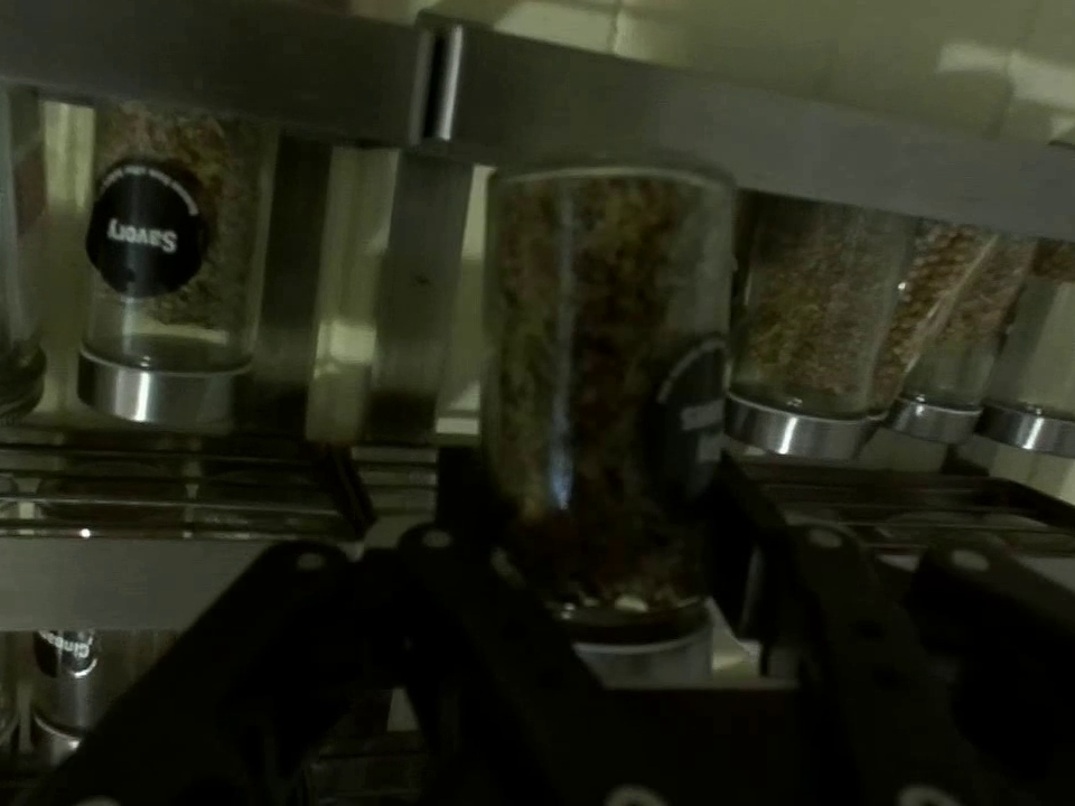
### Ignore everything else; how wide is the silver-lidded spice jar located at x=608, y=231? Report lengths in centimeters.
Best guess: 4.2 cm.

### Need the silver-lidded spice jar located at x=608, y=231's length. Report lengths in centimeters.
Roughly 8.1 cm at its longest.

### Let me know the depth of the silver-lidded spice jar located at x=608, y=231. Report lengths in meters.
It's roughly 0.134 m from the lens.

